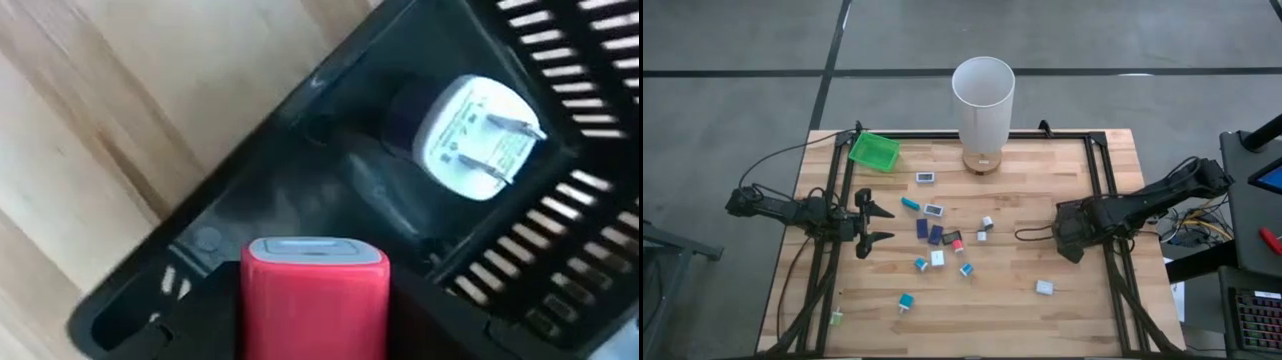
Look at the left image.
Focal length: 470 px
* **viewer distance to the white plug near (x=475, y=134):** 13 cm
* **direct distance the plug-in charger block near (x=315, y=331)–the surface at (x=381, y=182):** 9 cm
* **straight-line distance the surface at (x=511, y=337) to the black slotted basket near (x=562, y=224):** 11 cm
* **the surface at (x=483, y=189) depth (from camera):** 13 cm
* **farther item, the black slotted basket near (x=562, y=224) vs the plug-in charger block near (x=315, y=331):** the black slotted basket
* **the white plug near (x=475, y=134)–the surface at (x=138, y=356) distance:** 10 cm
